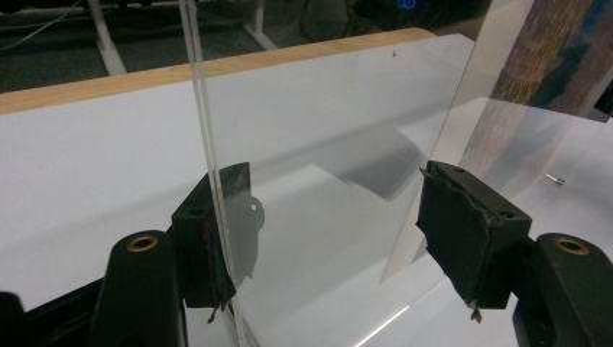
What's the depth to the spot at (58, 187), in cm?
22.1
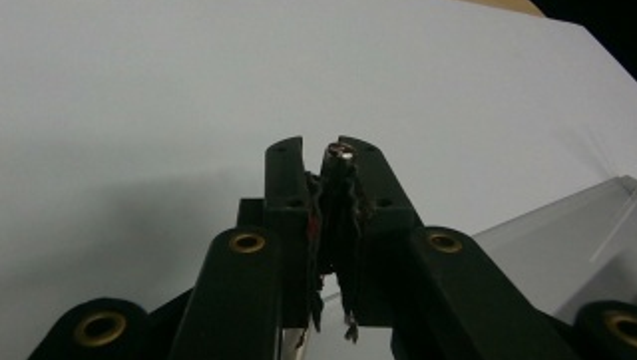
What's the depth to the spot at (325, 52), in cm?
22.2
